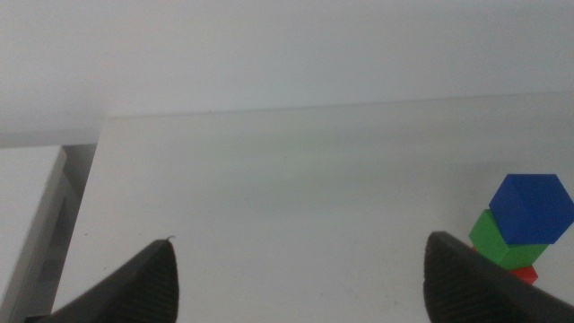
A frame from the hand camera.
Along the gripper's pointing direction, how far is the fingertip plane from the green cube at (511, 256)? In centimetres, please. Format: JSON -> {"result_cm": 24.6}
Tell me the sideways distance I'd have to cover to line up with the blue cube at (531, 205). In centimetres, please. Format: JSON Use signs: + is right. -> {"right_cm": 21.9}
How much approach distance remains between the fingertips and the blue cube at (531, 205)? In centimetres, please. Format: JSON -> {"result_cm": 22.9}
Test item: indicate whether the green cube at (511, 256) is located left or right of the gripper. Format: JSON -> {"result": "right"}
